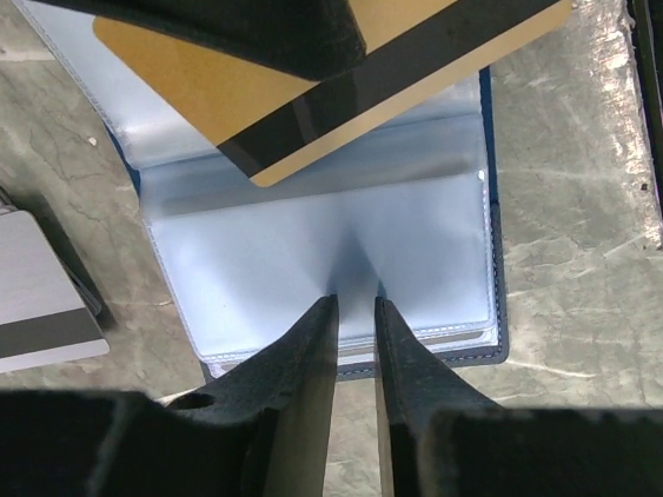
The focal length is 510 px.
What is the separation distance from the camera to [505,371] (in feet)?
0.561

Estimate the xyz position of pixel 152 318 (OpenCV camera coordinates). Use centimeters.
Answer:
(-6.1, 2.4, 18.1)

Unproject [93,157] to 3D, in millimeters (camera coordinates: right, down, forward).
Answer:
(-70, -27, 156)

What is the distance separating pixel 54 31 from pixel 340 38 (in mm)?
78

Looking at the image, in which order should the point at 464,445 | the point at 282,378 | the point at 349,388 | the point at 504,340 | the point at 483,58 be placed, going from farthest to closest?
1. the point at 349,388
2. the point at 504,340
3. the point at 483,58
4. the point at 282,378
5. the point at 464,445

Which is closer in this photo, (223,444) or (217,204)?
(223,444)

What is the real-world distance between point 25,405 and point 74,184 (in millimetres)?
142

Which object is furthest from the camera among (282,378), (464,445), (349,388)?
(349,388)

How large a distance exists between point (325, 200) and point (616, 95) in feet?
0.266

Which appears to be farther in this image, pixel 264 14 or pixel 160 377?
pixel 160 377

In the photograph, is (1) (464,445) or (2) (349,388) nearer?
(1) (464,445)

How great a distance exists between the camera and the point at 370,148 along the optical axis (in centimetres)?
13.2

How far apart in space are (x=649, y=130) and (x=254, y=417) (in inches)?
4.96

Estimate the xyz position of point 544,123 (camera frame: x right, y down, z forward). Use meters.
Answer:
(0.058, -0.034, 0.132)

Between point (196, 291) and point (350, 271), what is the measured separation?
0.151 ft

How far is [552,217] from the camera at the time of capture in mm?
144

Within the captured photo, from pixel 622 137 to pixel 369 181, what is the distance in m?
0.070

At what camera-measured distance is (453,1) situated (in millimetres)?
101

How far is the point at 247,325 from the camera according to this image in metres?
0.157

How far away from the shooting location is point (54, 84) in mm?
148

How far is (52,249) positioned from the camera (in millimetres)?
163

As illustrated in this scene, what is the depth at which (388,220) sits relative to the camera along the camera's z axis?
13.6cm

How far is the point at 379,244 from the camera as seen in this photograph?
0.458ft
